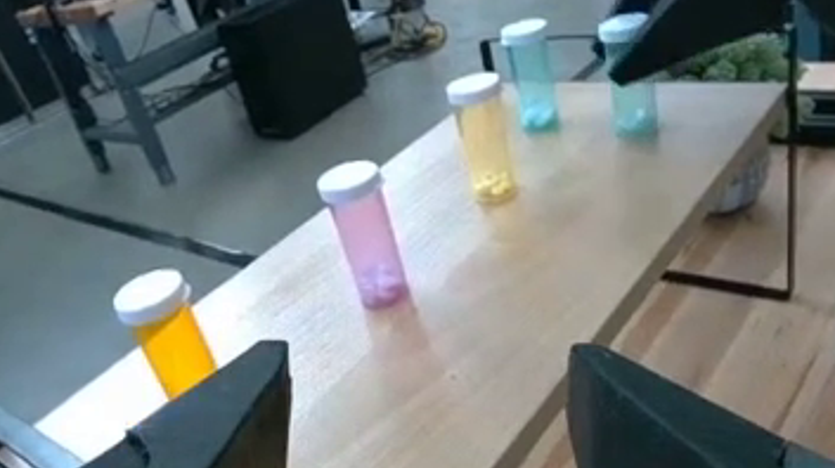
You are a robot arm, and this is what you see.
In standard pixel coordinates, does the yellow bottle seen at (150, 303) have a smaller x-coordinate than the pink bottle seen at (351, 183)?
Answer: yes
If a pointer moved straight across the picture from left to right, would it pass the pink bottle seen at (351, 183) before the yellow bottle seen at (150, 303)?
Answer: no
